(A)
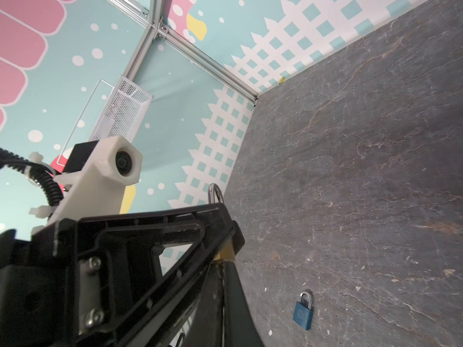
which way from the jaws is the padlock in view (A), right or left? Right.
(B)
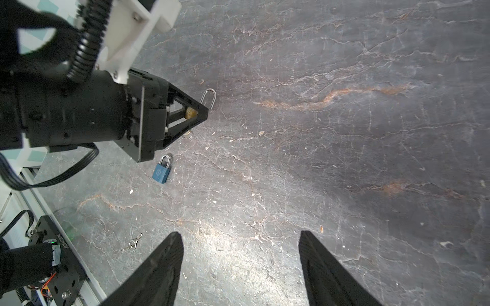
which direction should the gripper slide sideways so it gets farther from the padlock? Right.
